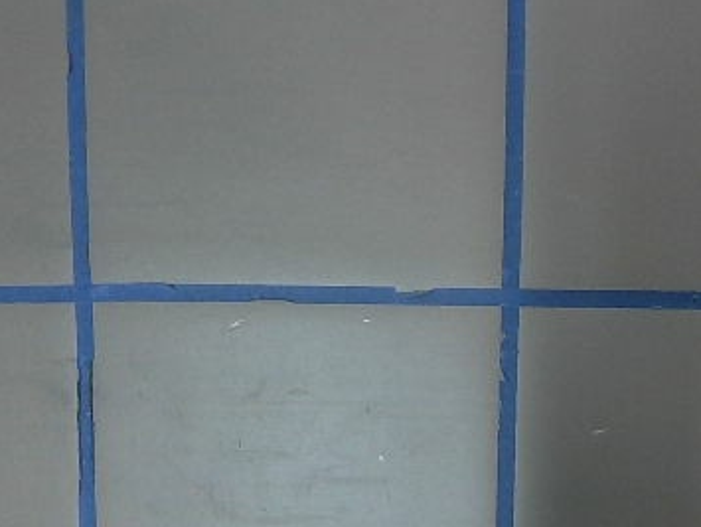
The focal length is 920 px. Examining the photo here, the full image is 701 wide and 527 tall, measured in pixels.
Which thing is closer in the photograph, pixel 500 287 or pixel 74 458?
pixel 500 287

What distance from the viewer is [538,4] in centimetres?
49.7

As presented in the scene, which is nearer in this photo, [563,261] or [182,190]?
[563,261]

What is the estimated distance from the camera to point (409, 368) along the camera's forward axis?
51.3 cm

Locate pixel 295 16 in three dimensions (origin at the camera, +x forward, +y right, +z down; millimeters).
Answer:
(517, -29, -133)

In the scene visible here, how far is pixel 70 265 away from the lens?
1.777 ft

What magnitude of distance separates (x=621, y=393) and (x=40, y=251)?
33.4 cm

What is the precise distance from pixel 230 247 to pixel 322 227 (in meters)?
0.053

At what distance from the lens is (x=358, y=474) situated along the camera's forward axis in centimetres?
51.9

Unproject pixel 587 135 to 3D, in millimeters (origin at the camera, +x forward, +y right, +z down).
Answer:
(495, 128, -69)

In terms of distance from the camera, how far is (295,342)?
1.715 feet

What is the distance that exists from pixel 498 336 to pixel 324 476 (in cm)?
12.7

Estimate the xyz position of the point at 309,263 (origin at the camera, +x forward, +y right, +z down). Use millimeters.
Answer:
(520, -23, 0)

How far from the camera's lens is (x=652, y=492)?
0.493 m

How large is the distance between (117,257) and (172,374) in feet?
0.236

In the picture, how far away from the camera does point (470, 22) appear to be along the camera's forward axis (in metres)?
0.503

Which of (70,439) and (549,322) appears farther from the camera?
(70,439)

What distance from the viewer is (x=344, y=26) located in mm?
513

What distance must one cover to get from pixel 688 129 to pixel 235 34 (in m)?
0.250

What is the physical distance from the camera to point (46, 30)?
1.768 feet

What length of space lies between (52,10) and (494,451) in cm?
34.3
